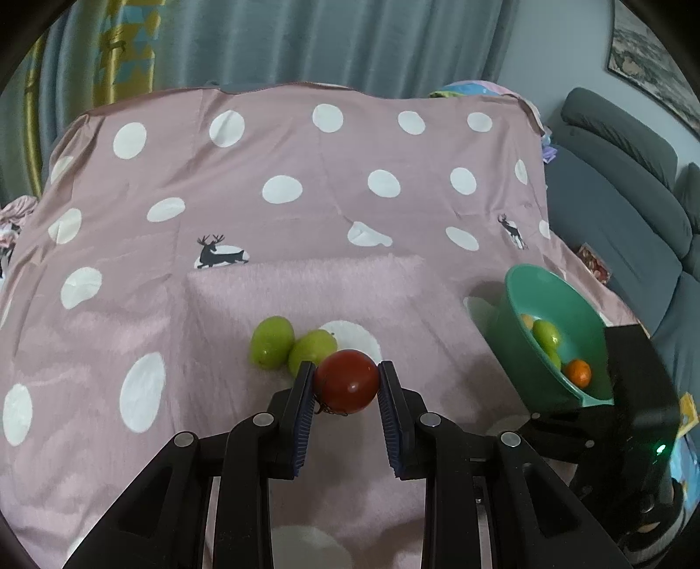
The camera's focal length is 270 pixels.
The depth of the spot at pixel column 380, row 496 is 6.3 inches.
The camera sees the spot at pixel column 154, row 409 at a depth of 5.8 inches.
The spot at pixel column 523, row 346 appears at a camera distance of 8.0 inches.
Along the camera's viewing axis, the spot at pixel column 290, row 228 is 14.4 inches out.
